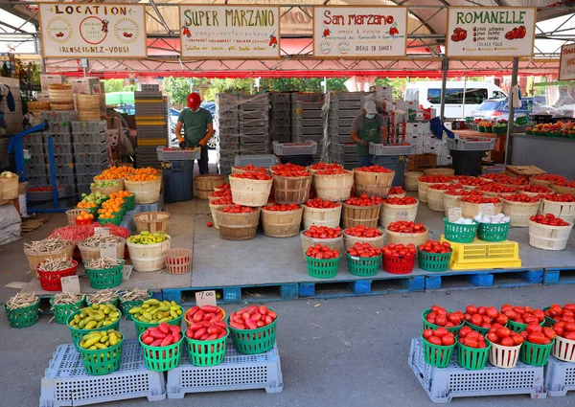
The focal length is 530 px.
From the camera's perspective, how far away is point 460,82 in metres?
29.3

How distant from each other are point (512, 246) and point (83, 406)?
5.22 m

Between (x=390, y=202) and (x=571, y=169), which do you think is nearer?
(x=390, y=202)

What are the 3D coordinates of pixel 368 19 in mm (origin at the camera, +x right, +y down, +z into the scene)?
(1610, -3657, 10461)

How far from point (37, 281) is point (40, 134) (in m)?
6.17

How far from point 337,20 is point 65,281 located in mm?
7380

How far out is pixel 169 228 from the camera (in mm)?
8609

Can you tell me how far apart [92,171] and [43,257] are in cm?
600

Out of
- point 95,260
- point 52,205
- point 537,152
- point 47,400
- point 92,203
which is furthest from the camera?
point 537,152

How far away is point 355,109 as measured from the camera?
14.5 meters

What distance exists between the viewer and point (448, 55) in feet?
36.0

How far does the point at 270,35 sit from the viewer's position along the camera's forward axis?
1020 cm

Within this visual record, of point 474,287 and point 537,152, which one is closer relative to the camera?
point 474,287

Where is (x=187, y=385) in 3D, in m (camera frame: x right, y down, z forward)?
(-0.79, 1.44, 4.17)

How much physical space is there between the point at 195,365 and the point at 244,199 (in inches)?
153

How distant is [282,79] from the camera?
2850cm

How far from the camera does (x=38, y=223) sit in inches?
390

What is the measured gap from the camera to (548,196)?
8.34m

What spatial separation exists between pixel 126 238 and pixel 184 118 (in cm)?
543

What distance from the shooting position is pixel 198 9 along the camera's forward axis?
10000 millimetres

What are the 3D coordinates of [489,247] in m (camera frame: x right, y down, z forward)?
(2.54, 0.55, 6.62)

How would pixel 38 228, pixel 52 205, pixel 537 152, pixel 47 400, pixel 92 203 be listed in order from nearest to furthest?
pixel 47 400, pixel 92 203, pixel 38 228, pixel 52 205, pixel 537 152

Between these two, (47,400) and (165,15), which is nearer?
(47,400)
